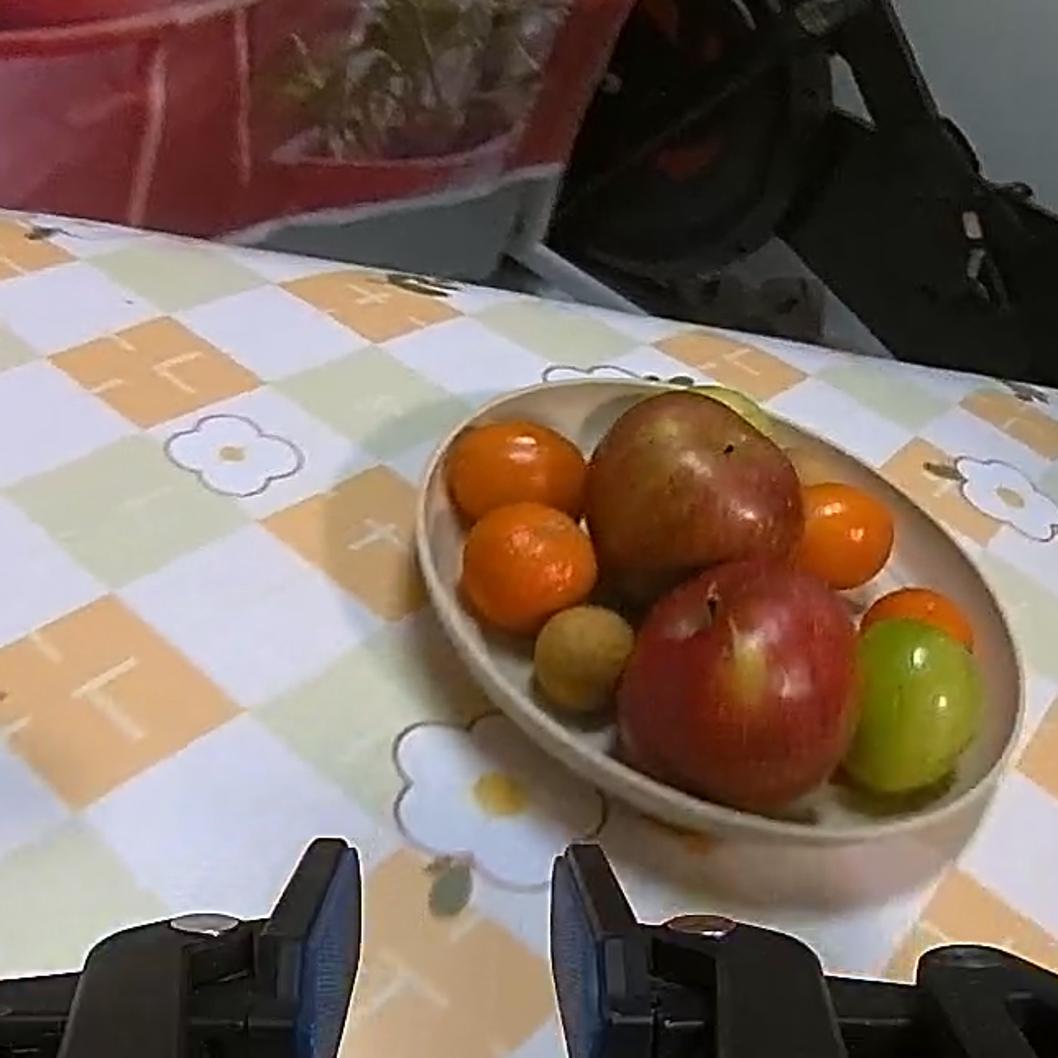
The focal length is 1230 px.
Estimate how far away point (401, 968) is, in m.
0.268
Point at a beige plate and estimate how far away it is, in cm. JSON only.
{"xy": [955, 572], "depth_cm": 39.9}
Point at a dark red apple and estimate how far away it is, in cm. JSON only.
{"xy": [690, 490], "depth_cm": 32.9}
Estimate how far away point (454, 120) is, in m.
1.205
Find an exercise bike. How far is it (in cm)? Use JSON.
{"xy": [718, 142], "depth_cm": 134.9}
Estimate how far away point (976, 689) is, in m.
0.324
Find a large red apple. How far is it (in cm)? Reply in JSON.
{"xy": [736, 699], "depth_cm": 28.4}
